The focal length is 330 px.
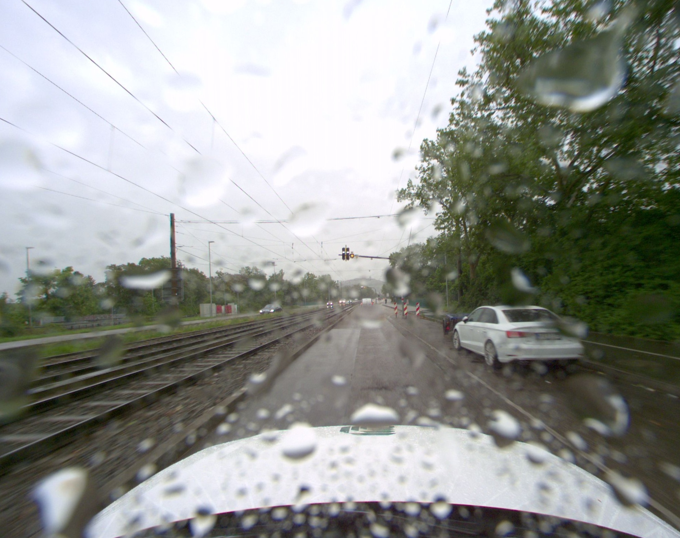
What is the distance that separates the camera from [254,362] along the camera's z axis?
8.32 meters

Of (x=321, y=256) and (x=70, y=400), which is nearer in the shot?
(x=70, y=400)

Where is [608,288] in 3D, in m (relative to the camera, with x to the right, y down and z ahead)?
(9.51, 0.70, 11.12)

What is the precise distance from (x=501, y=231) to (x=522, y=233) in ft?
4.12

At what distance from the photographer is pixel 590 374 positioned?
6083 millimetres

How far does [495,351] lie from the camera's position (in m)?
6.79

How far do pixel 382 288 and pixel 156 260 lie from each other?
201 feet

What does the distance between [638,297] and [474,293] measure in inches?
626

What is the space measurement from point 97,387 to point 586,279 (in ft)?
49.9

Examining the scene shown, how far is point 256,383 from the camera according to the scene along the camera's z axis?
5.65 m

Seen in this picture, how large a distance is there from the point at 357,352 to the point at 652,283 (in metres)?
9.51

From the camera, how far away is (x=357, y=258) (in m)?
31.6

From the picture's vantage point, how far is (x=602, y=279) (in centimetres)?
1088

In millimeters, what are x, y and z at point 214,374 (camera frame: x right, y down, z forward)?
(-2694, 2266, 7255)

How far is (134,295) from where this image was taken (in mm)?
58912

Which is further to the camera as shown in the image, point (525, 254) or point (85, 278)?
point (85, 278)

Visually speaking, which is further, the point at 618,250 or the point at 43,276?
the point at 43,276

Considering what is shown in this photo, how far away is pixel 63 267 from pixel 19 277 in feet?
13.1

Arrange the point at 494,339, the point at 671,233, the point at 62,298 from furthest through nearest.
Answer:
the point at 62,298 > the point at 671,233 > the point at 494,339

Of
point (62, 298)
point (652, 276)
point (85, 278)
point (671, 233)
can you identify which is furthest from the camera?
point (85, 278)

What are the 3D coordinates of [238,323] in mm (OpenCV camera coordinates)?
(-7108, 3901, 23905)

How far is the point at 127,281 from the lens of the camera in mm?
55313

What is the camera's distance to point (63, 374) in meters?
7.46
